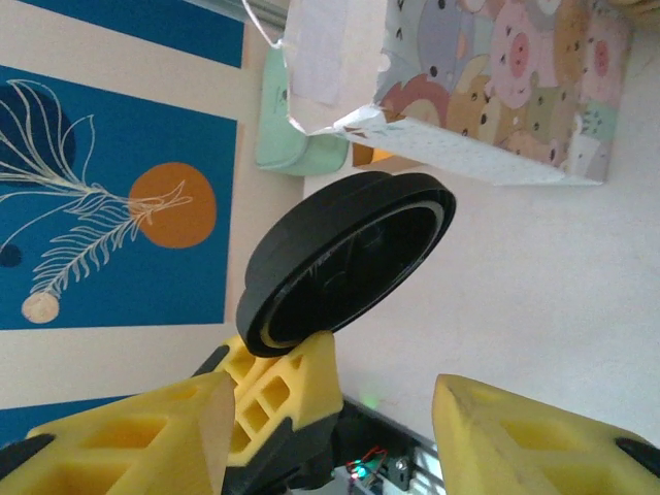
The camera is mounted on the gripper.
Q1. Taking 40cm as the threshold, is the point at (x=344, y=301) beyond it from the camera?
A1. no

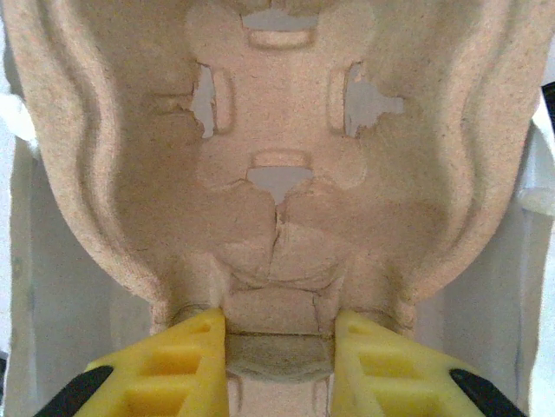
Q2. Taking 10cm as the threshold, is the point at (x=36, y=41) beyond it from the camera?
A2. no

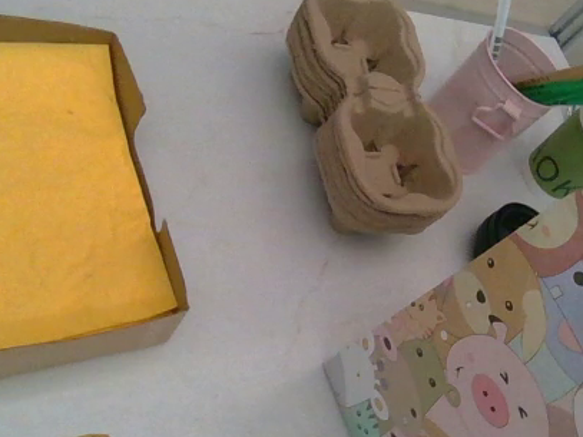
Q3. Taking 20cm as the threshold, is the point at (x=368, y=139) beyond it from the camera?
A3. yes

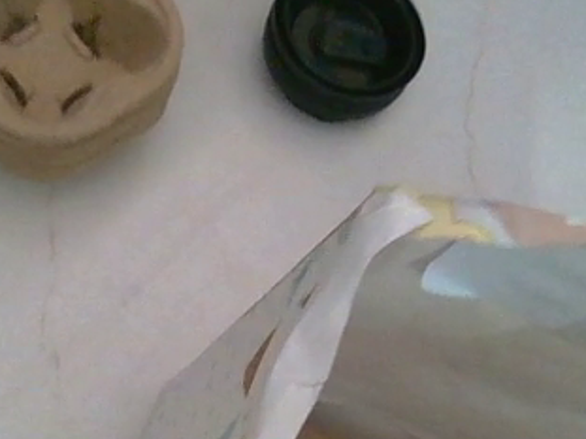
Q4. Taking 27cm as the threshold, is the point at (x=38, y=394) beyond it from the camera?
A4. yes

